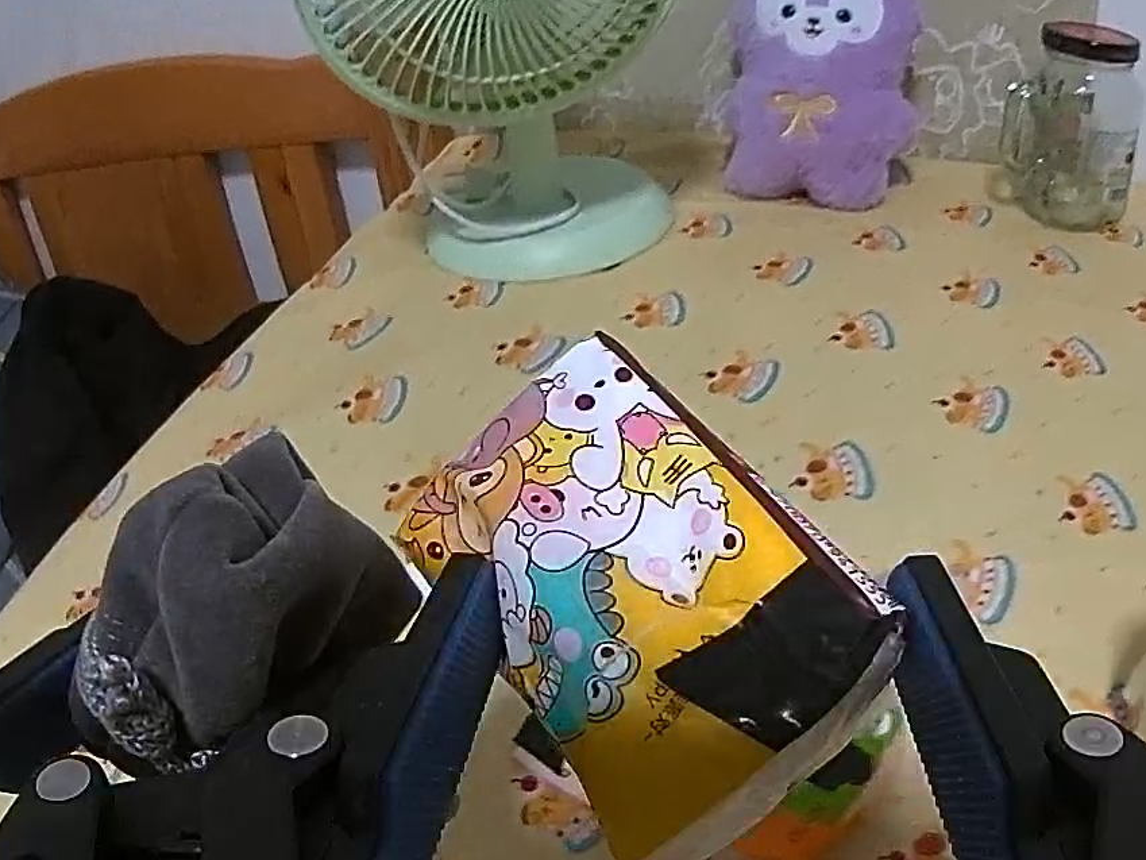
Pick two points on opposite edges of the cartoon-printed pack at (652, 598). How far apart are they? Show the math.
True size ≈ 4.6 cm
Opposite edges: (529, 722), (764, 487)
Size in the image = √((764 − 529)² + (722 − 487)²) = 332 px
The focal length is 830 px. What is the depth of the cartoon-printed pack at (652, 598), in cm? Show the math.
Depth = focal length × true size / size in the image = 830 × 4.6 / 332 = 11.5 cm
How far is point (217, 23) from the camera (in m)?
0.694
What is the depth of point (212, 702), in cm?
9.0
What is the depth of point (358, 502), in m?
0.350
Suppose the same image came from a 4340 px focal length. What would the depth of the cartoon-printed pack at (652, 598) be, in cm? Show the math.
Depth = focal length × true size / size in the image = 4340 × 4.6 / 332 = 60.1 cm
